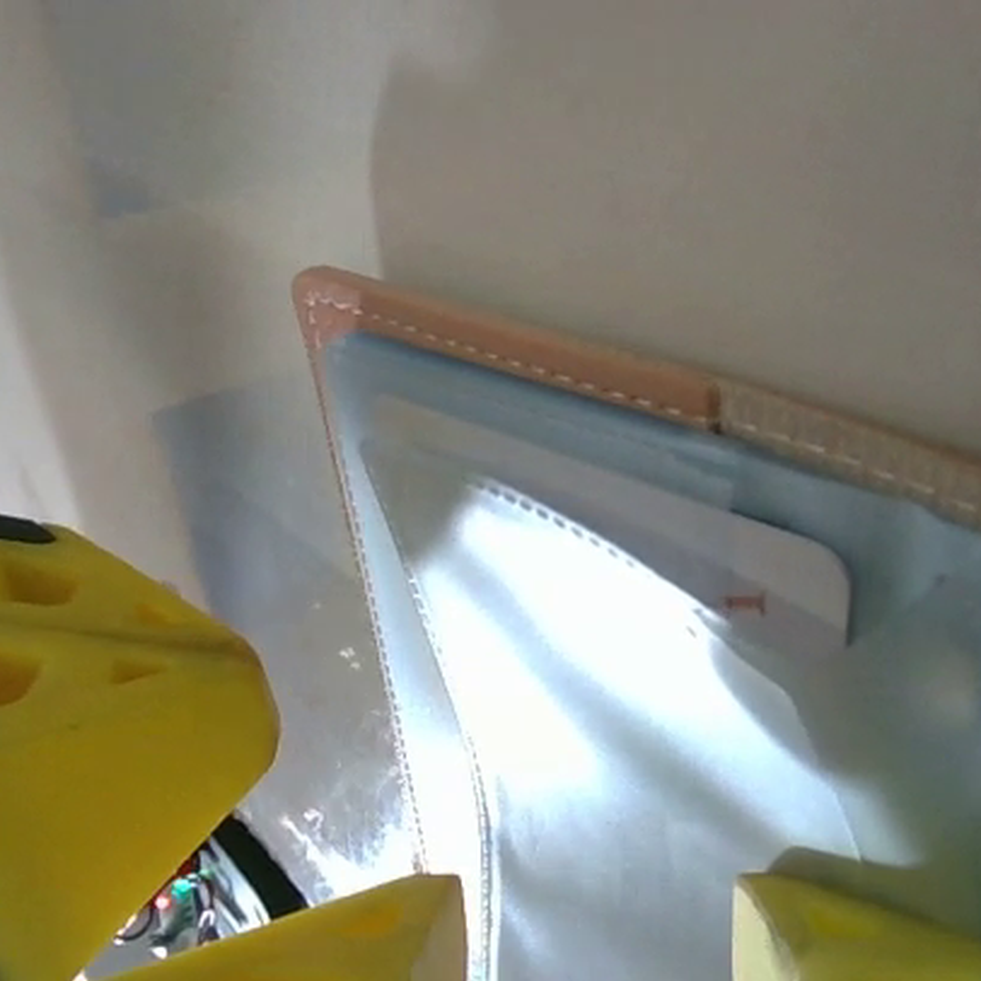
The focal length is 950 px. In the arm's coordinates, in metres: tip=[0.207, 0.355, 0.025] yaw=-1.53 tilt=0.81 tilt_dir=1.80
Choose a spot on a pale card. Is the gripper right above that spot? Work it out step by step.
Pale card: at (791, 576)
Spot straight below the gripper: (679, 858)
Offset right in the image ≈ 0.009 m
Offset up in the image ≈ 0.040 m
Image right, in the arm's axes = (cos(yaw), sin(yaw)) = (cos(-1.53), sin(-1.53)) = (0.041, -0.999)
Image up, in the arm's axes = (-sin(yaw), cos(yaw)) = (0.999, 0.041)
Move = offset right × image right + offset up × image up = 0.009 × (0.041, -0.999) + 0.040 × (0.999, 0.041) = (0.040, -0.007) m
Target = tip + move = (0.207, 0.355) + (0.040, -0.007) = (0.247, 0.348) m
Length of the move = √(0.040² + (-0.007)²) = 0.041 m
Lined up (within 0.02 m)? 0.041 ≥ 0.02, so no
